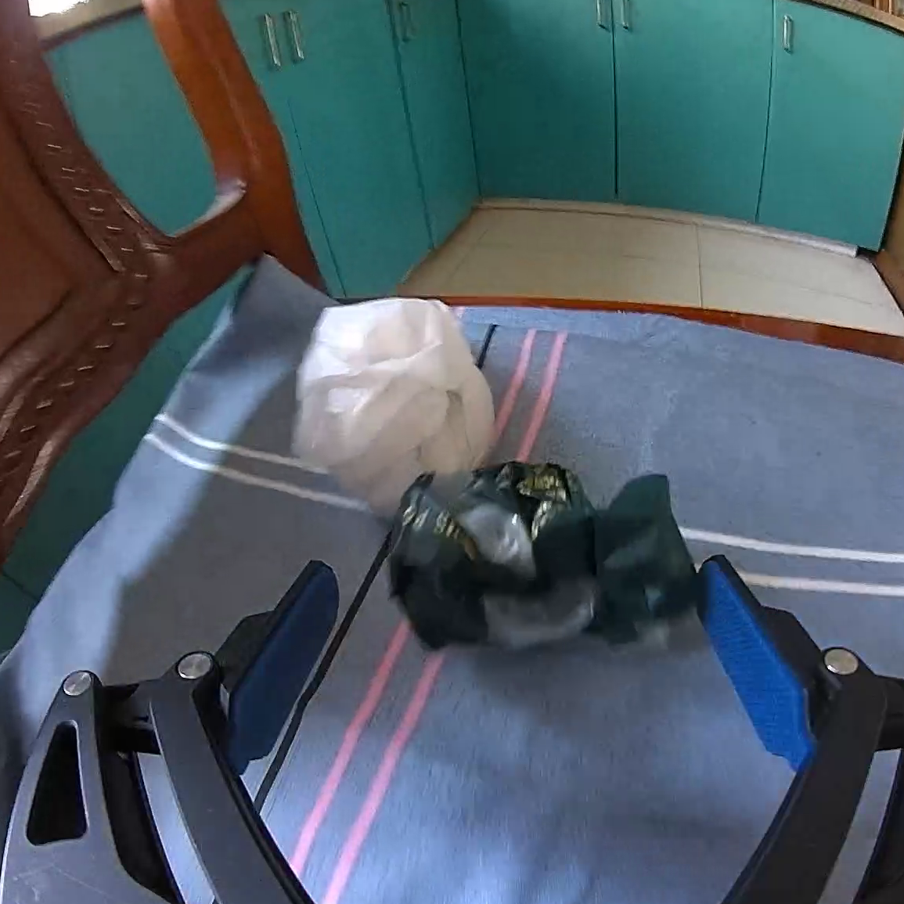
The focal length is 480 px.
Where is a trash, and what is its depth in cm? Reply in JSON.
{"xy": [503, 555], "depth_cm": 11.0}
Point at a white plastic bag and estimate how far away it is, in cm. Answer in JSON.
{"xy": [394, 403], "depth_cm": 13.6}
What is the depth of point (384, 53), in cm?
72.8
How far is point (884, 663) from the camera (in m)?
0.105
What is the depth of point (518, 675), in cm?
12.6
